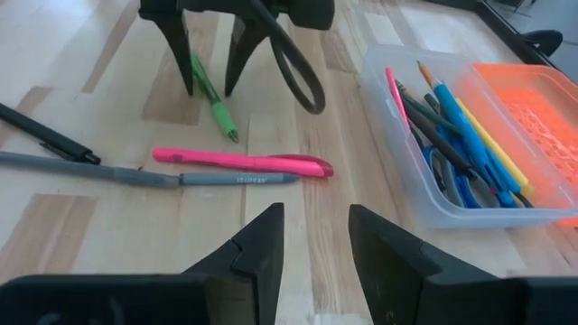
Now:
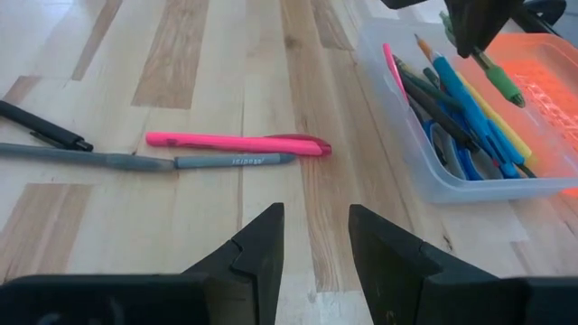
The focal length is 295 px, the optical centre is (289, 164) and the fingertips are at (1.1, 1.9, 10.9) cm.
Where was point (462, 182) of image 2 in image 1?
[460, 210]
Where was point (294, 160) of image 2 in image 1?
[297, 180]
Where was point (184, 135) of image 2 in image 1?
[190, 152]
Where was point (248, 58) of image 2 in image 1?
[255, 77]
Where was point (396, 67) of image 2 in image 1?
[398, 91]
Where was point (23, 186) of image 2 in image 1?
[29, 196]
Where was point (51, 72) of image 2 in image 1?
[62, 84]
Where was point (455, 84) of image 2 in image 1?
[455, 110]
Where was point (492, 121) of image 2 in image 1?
[490, 148]
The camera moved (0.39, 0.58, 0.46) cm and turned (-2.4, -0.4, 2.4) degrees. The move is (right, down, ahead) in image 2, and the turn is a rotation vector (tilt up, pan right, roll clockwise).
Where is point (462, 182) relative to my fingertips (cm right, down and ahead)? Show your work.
Same point in image 1: (460, 210)
Lens distortion: small
Without the rotation = (460, 210) rotated by (2.4, 0.4, -2.4) degrees = (463, 190)
Shift in y = 190 − 182 = 8 px, too small to triangulate
Estimated depth ≈ 19.7 cm
Right of the camera = (x − centre x) × depth ÷ focal length = (462 − 289) × 19.7 ÷ 295 = 11.6 cm
Down from the camera = (y − centre y) × depth ÷ focal length = (182 − 164) × 19.7 ÷ 295 = 1.2 cm
Offset = (right, down, depth) − fingertips = (11.6, 1.2, 19.7) − (1.1, 1.9, 10.9) = (10.5, -0.7, 8.8) cm
Between the fingers? no
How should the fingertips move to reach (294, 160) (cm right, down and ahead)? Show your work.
Same point in image 1: (297, 180)
Lens distortion: small
Without the rotation = (297, 180) rotated by (2.4, 0.4, -2.4) degrees = (299, 167)
Shift in y = 167 − 160 = 7 px, too small to triangulate
Estimated depth ≈ 22.8 cm
Right of the camera = (x − centre x) × depth ÷ focal length = (294 − 289) × 22.8 ÷ 295 = 0.4 cm
Down from the camera = (y − centre y) × depth ÷ focal length = (160 − 164) × 22.8 ÷ 295 = -0.3 cm
Offset = (right, down, depth) − fingertips = (0.4, -0.3, 22.8) − (1.1, 1.9, 10.9) = (-0.7, -2.2, 11.9) cm
Between the fingers? no
